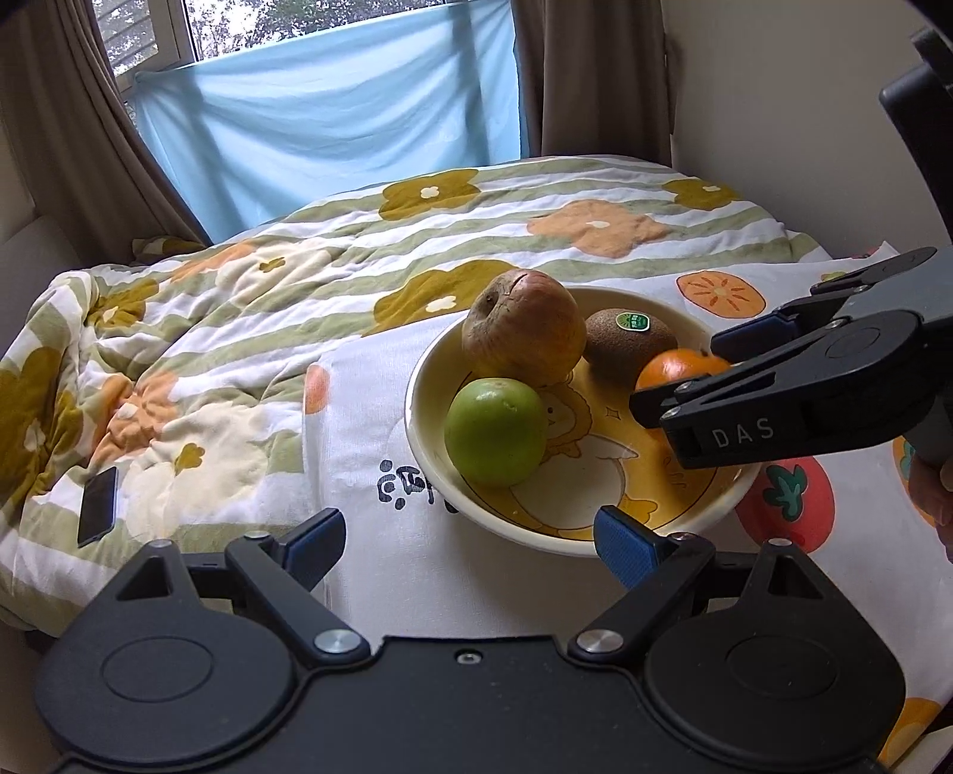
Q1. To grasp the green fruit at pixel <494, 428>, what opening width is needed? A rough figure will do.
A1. around 0.05 m

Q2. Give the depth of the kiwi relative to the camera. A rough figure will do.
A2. around 0.24 m

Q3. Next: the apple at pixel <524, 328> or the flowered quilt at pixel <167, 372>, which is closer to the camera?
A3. the apple

